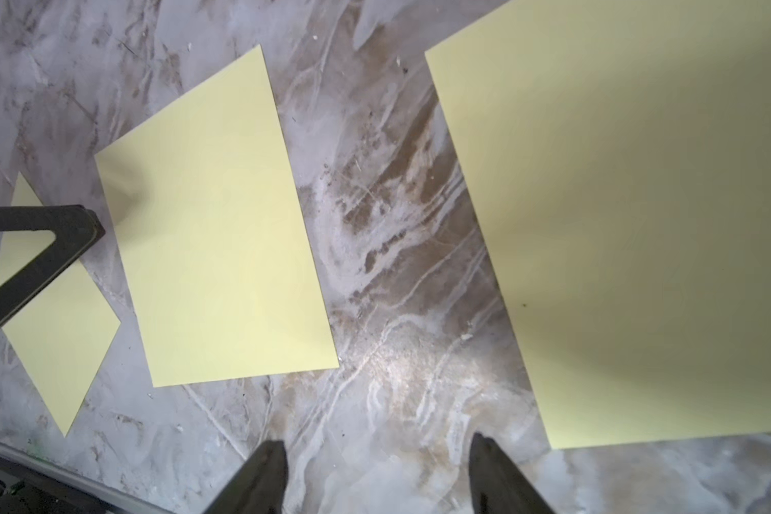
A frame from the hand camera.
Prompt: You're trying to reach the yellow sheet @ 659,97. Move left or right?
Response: Right.

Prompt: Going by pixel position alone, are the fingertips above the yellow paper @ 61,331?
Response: No.

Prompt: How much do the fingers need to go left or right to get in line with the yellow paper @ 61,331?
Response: 250 mm left.

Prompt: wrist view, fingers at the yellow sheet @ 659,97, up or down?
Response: Up.

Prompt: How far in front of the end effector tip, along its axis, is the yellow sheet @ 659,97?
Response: 50 mm.

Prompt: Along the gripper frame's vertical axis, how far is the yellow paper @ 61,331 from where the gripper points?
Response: 78 mm down.

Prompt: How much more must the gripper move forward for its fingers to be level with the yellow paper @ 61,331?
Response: 151 mm.

